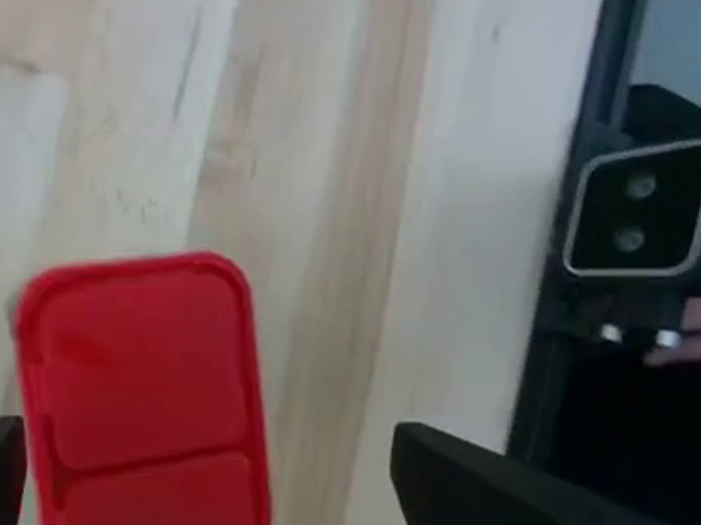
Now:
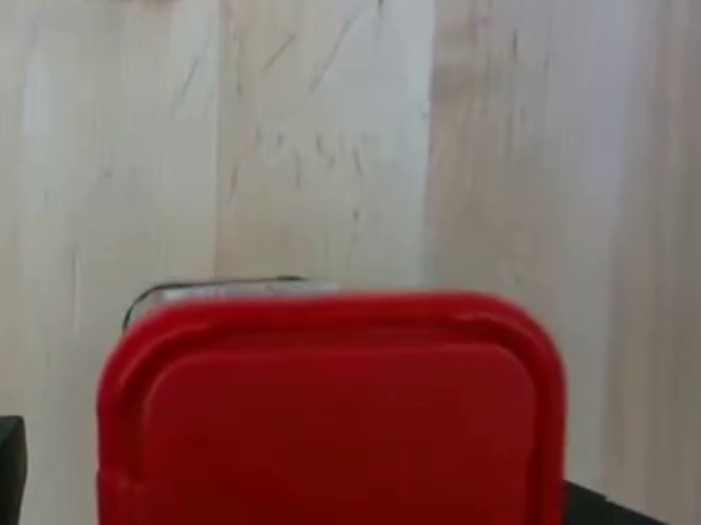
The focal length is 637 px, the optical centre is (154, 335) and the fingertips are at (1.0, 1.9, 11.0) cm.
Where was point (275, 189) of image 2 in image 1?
[84, 220]
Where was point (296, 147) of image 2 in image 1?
[104, 196]
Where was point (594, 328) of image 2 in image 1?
[279, 348]
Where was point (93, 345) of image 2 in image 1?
out of view
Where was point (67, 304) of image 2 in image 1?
out of view
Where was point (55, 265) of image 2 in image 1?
out of view
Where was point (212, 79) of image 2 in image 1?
[55, 135]
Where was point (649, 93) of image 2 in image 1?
[328, 211]
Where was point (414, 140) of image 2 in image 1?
[182, 207]
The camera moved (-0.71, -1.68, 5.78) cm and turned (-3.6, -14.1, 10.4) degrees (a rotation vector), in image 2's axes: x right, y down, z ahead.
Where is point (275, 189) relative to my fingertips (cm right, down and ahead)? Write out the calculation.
Match in image 1: (84, 220)
Lens distortion: small
Corrected for the turn = (84, 220) rotated by (3.6, 14.1, -10.4) degrees = (217, 179)
Disparity in x = 217 - 275 = -58 px
Pixels from centre = 217 - 154 = 63 px
Depth = (focal length · move right - pixels from centre · move ahead) / disparity = (637 · (-0.71) - 63 · 5.78) / (-58) = (-452.27 - 364.14) / (-58) = -816.41 / (-58) = 14.1 cm
Right of the camera = (x - centre x) · depth / focal length = (275 - 154) · 14.1 / 637 = 2.7 cm
Down from the camera = (y - centre y) · depth / focal length = (189 - 335) · 14.1 / 637 = -3.2 cm
From the fingertips = (right, down, depth) - fingertips = (2.7, -3.2, 14.1) - (1.0, 1.9, 11.0) = (1.7, -5.1, 3.1) cm
Would the fingertips close on that exact spot? no
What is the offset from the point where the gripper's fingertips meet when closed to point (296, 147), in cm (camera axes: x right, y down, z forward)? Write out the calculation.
Match in image 1: (104, 196)
Lens distortion: small
Corrected for the turn = (104, 196) rotated by (3.6, 14.1, -10.4) degrees = (233, 150)
Disparity in x = 233 - 296 = -63 px
Pixels from centre = 233 - 154 = 79 px
Depth = (focal length · move right - pixels from centre · move ahead) / disparity = (637 · (-0.71) - 79 · 5.78) / (-63) = (-452.27 - 456.62) / (-63) = -908.89 / (-63) = 14.4 cm
Right of the camera = (x - centre x) · depth / focal length = (296 - 154) · 14.4 / 637 = 3.2 cm
Down from the camera = (y - centre y) · depth / focal length = (147 - 335) · 14.4 / 637 = -4.2 cm
From the fingertips = (right, down, depth) - fingertips = (3.2, -4.2, 14.4) - (1.0, 1.9, 11.0) = (2.2, -6.1, 3.4) cm
Would the fingertips close on that exact spot? no
